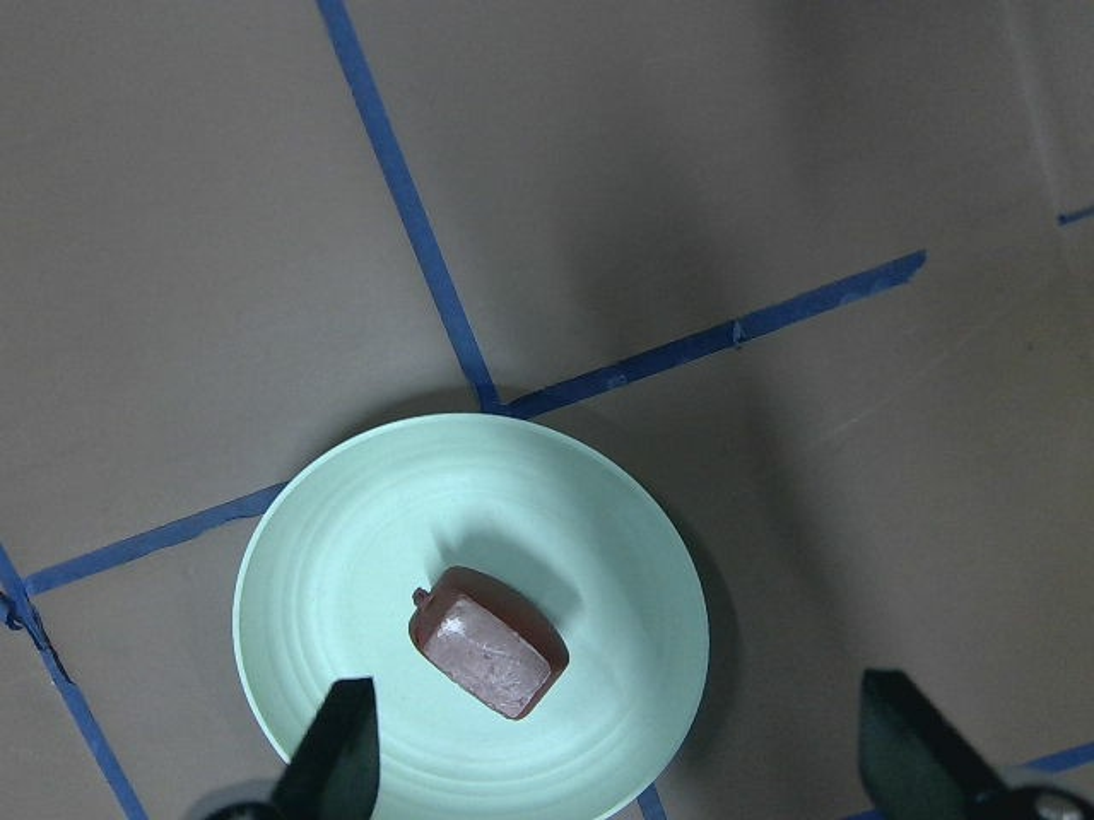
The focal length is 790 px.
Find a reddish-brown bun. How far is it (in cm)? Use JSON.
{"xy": [491, 644], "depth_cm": 30.6}
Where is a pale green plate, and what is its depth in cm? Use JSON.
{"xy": [341, 564], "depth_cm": 34.6}
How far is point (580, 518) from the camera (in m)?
0.336
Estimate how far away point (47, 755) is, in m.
0.383
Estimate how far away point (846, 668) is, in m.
0.353
